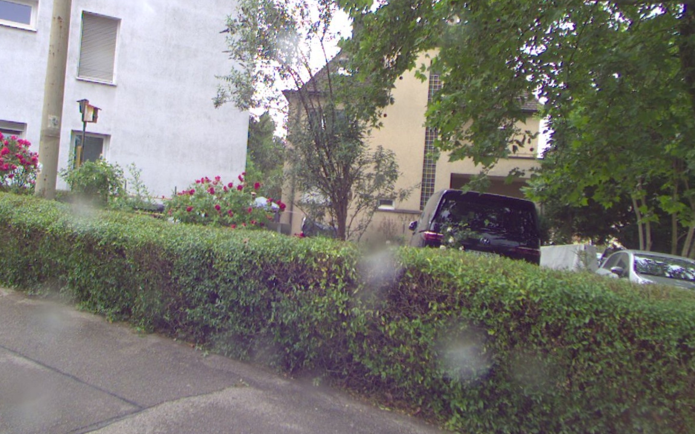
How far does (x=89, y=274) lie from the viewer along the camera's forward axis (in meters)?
5.89

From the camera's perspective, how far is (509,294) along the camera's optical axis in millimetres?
3845

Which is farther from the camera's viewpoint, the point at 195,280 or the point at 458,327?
the point at 195,280

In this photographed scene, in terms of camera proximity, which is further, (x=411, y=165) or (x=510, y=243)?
(x=411, y=165)

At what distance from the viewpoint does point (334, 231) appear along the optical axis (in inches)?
321

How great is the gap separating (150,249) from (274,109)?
2.42 m

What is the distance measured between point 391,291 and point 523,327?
2.93 feet

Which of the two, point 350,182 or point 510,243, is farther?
point 510,243

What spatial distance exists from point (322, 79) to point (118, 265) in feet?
11.8

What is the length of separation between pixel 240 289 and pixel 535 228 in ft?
20.0

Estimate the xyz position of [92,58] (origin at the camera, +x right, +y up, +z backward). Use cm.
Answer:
(-606, 363, -1349)

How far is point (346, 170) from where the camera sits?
665 centimetres

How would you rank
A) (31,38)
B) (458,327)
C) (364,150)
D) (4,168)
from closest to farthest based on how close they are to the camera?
(458,327), (364,150), (4,168), (31,38)

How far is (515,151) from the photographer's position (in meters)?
7.50

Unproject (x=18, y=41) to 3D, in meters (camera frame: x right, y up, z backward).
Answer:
(-7.31, 3.77, -12.42)

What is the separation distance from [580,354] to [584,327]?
284 mm

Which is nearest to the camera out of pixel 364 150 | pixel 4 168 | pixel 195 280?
pixel 195 280

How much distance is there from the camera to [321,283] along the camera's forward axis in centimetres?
451

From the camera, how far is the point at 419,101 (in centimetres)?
2701

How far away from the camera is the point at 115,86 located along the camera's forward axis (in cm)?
1358

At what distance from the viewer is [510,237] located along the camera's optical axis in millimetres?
9648

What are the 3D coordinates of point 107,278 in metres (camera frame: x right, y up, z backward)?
(-2.40, -0.59, -5.71)

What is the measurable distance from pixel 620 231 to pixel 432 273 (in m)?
22.4
